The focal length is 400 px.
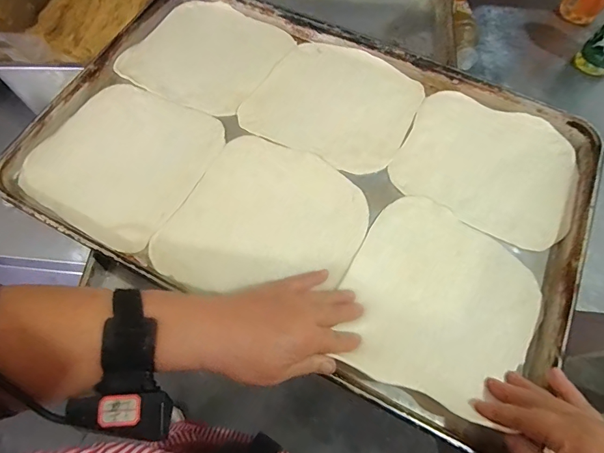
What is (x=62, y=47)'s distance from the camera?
0.650m

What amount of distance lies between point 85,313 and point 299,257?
207mm

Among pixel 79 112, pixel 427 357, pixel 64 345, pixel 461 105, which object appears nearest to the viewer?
pixel 64 345

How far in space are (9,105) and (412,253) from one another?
0.753 meters

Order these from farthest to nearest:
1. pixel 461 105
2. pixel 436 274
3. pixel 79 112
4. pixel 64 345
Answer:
pixel 461 105 → pixel 79 112 → pixel 436 274 → pixel 64 345

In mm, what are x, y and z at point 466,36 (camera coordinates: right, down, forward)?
(290, -338, 722)

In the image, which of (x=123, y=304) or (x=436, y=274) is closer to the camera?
(x=123, y=304)

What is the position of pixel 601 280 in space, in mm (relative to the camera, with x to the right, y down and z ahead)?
(445, 79, 634)

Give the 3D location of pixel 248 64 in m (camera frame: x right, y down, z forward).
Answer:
(-0.073, -0.219, 0.527)

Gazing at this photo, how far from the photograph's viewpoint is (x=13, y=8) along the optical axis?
607mm

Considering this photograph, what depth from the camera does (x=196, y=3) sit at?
571 millimetres

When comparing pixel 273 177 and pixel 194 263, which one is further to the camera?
pixel 273 177

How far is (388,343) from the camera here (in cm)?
38.1

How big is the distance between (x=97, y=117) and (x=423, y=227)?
0.407 metres

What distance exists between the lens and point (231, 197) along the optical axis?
44.5 cm

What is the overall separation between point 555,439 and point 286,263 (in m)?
0.252

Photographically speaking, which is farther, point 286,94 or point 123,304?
point 286,94

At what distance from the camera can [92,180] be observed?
0.439 metres

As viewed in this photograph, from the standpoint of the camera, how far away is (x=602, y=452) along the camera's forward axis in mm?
282

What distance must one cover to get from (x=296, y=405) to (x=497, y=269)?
0.965 metres

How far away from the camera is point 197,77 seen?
0.516m

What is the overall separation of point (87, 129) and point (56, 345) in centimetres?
29.7

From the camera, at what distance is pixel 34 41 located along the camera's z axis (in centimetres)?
51.3
